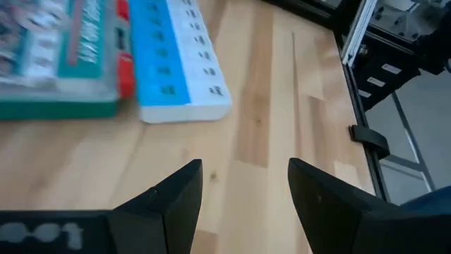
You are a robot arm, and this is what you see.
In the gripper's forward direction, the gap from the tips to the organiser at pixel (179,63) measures 15.5 cm.
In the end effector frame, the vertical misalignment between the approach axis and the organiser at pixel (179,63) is 3.8 cm up.
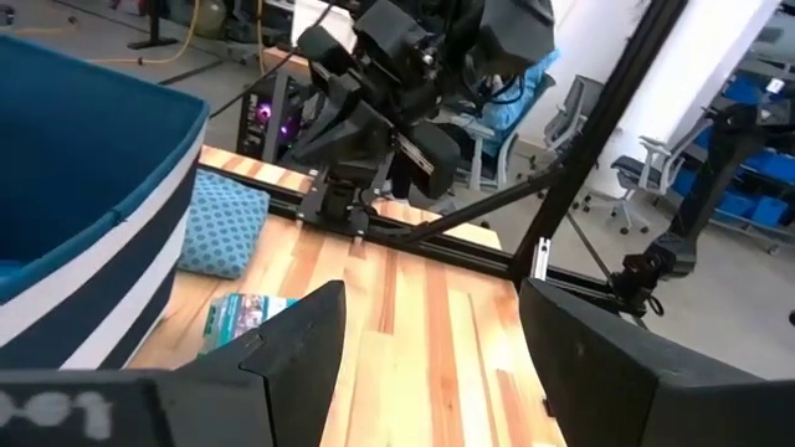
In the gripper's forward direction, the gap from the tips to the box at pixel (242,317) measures 28.4 cm.
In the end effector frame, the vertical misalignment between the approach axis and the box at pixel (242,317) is 18.8 cm down.
